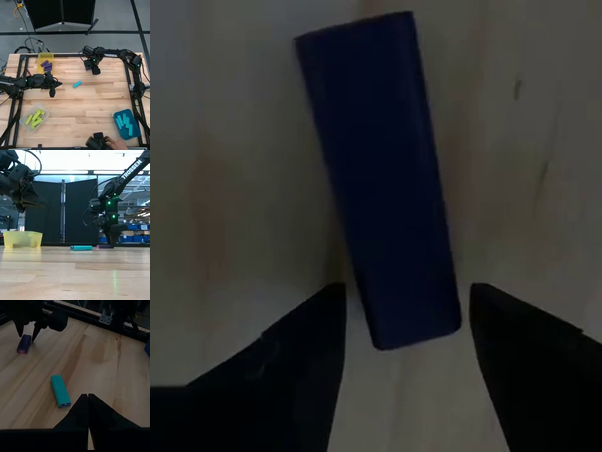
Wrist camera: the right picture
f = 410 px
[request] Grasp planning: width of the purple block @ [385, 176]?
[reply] About 2.4 cm, judging by the image.
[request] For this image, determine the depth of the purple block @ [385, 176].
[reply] 9.1 cm, roughly.
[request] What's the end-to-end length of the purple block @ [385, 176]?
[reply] My estimate is 7.6 cm.
